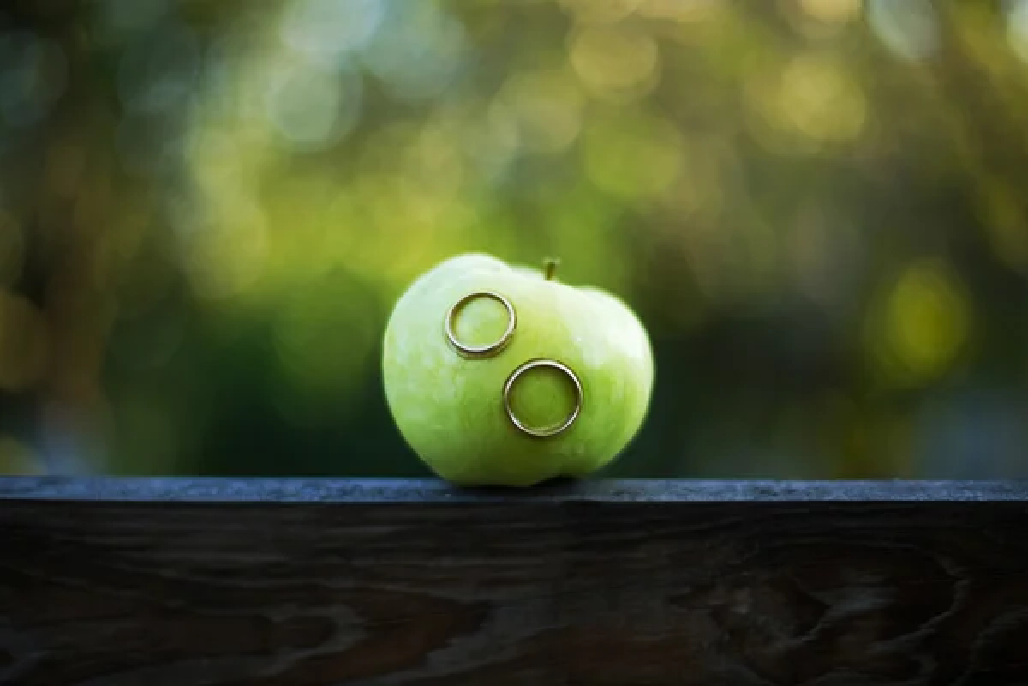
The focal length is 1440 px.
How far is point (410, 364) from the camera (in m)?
0.387
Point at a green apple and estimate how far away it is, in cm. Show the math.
Position in the image: (513, 373)
Edge pixels: (386, 349), (646, 397)
Apparent span = sqrt((646 - 386)^2 + (397 - 349)^2) = 264 px
Real span: about 7.1 cm
Depth = focal length * real span / apparent span = 1440 * 7.1 / 264 = 38.7 cm
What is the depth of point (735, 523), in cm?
38.2
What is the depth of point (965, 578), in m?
0.387
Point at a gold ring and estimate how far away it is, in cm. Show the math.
Position in the image: (549, 429)
Edge pixels: (508, 379), (578, 415)
Apparent span = sqrt((578 - 508)^2 + (415 - 379)^2) = 79 px
Real span: about 2.1 cm
Depth = focal length * real span / apparent span = 1440 * 2.1 / 79 = 38.3 cm
